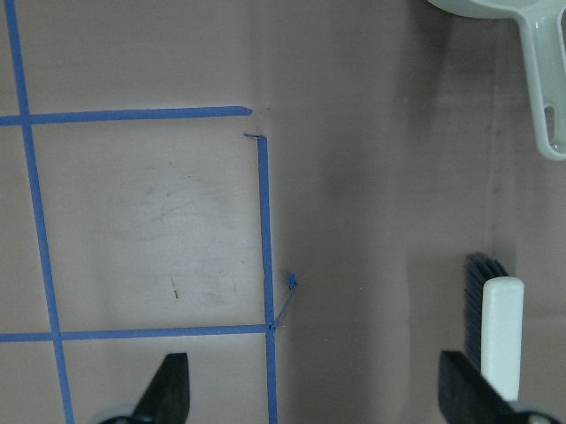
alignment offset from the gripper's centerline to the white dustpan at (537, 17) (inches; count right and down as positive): 7.9, -8.0
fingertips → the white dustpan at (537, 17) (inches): 14.1
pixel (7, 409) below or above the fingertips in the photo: below
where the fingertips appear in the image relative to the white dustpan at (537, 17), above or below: below
